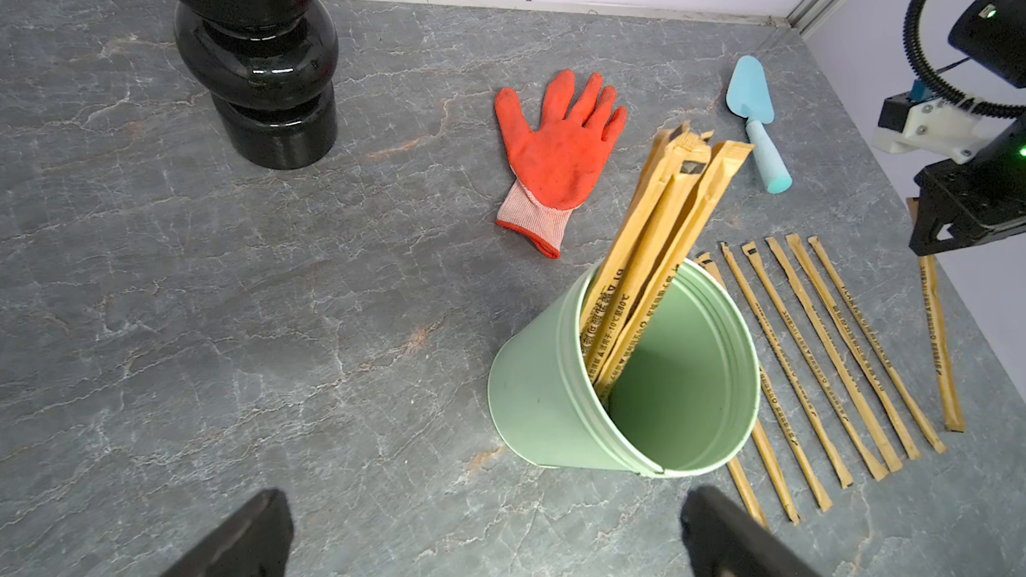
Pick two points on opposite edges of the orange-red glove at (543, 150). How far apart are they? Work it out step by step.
True size ~ 11.0 cm
Edges: (500, 129), (598, 177)
Size in the image = sqrt((598 - 500)**2 + (177 - 129)**2) = 109 px
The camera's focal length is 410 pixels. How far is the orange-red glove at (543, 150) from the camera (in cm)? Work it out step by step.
Distance = focal length * true size / size in the image = 410 * 11.0 / 109 = 41.4 cm
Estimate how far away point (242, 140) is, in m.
0.327
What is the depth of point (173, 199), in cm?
32.3
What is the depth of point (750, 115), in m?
0.525
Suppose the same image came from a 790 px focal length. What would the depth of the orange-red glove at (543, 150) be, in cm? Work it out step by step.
Distance = focal length * true size / size in the image = 790 * 11.0 / 109 = 79.7 cm
